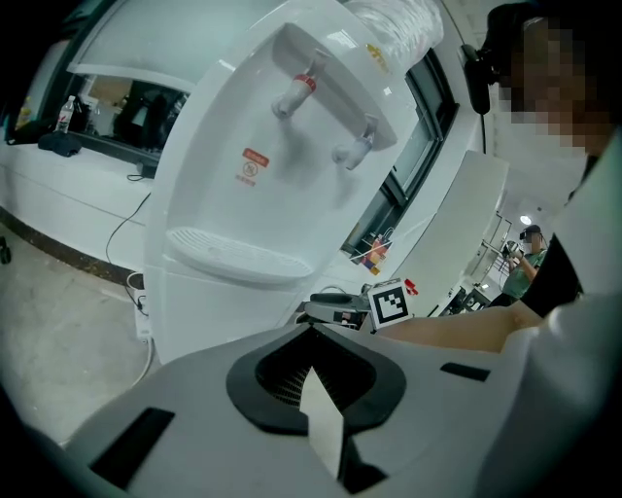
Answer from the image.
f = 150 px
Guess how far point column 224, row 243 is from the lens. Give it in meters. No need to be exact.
0.19
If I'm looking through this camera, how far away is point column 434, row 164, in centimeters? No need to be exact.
104
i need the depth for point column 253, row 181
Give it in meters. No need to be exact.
0.18
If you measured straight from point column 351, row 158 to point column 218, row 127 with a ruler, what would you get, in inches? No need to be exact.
7
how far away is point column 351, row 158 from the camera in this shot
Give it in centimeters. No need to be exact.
18
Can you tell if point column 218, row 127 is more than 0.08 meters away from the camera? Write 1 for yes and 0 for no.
1
